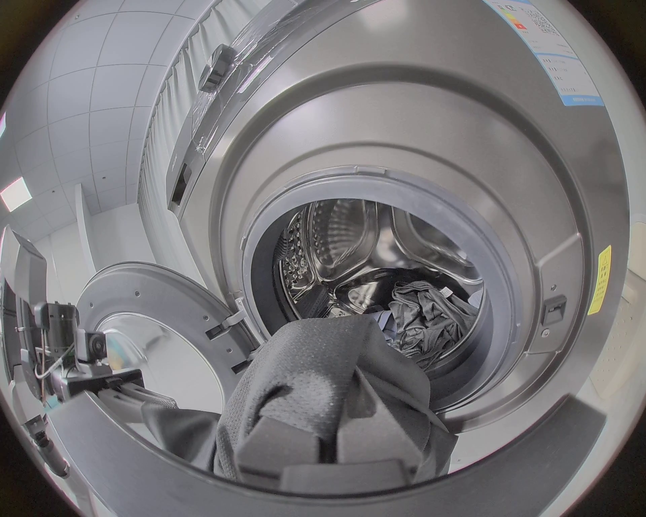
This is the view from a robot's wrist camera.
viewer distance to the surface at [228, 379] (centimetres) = 25.2
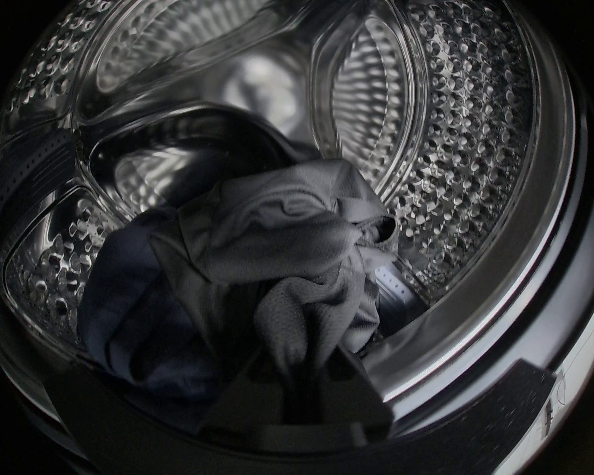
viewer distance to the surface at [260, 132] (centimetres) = 13.7
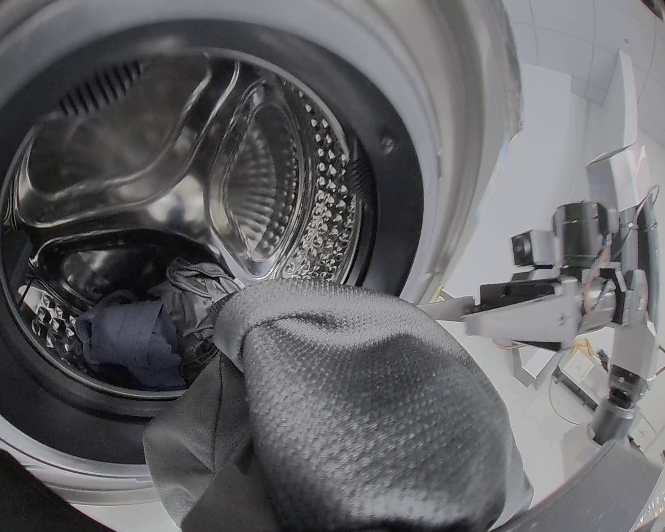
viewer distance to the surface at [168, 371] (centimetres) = 20.2
